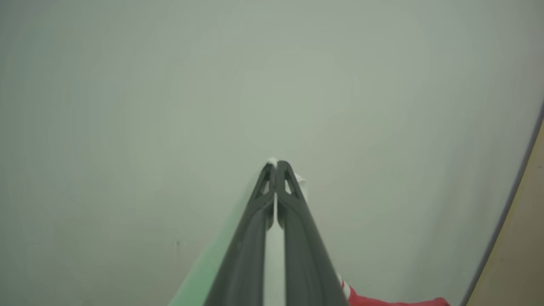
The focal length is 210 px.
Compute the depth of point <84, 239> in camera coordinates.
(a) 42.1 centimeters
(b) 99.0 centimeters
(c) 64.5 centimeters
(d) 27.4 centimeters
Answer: d
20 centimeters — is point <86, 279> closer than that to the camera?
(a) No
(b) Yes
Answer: a
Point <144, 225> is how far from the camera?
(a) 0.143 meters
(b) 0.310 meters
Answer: b
